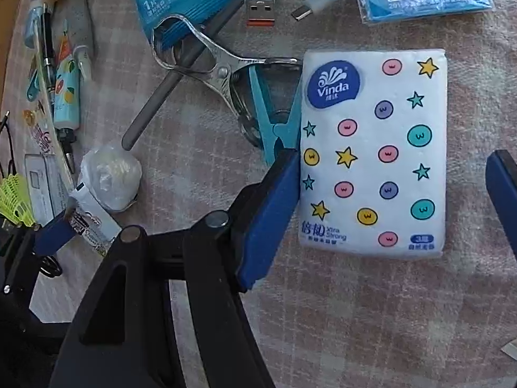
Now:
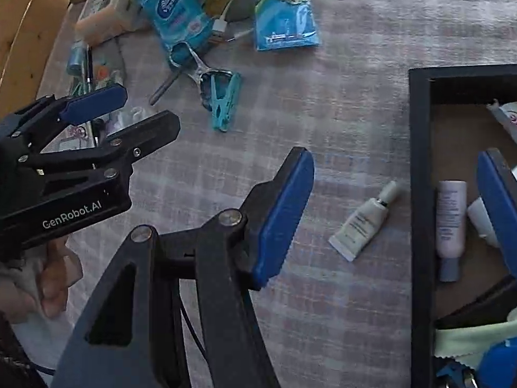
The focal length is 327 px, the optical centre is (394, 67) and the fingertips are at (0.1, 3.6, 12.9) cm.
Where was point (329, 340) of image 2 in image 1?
out of view
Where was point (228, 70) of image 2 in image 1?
[290, 56]
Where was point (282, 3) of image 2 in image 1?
out of view
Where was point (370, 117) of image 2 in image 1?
out of view
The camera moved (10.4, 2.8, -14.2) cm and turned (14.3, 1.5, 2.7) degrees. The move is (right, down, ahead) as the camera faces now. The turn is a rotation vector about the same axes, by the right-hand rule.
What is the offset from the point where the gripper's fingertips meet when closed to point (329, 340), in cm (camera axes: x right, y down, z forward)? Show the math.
Match in image 1: out of view, so can't triangulate
Estimated depth: about 17.7 cm
Right of the camera: about -4.8 cm
Down from the camera: about 20.5 cm
From the fingertips = (right, down, depth) - fingertips = (-4.8, 20.5, 17.7) - (0.1, 3.6, 12.9) = (-4.9, 16.9, 4.8) cm
Would closing now pinch that exact spot? no
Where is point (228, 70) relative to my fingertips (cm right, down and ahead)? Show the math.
Match in image 1: (290, 56)
Lens distortion: noticeable, but triangulation still works here
With the camera's turn undone = (290, 56) rotated by (-14.3, -1.5, -2.7) degrees = (279, 144)
Parallax in y = 144 - 70 = 74 px
Pixels from centre = 144 - 67 = 77 px
Depth = (focal length * move down - pixels from centre * move ahead) / parallax = (327 * 2.8 - 77 * (-14.2)) / 74 = (915.6 - (-1093.4)) / 74 = 2009 / 74 = 27.1 cm
Right of the camera: about -15.0 cm
Down from the camera: about 0.3 cm
From the fingertips = (right, down, depth) - fingertips = (-15.0, 0.3, 27.1) - (0.1, 3.6, 12.9) = (-15.1, -3.3, 14.2) cm
Would closing now pinch that exact spot? no
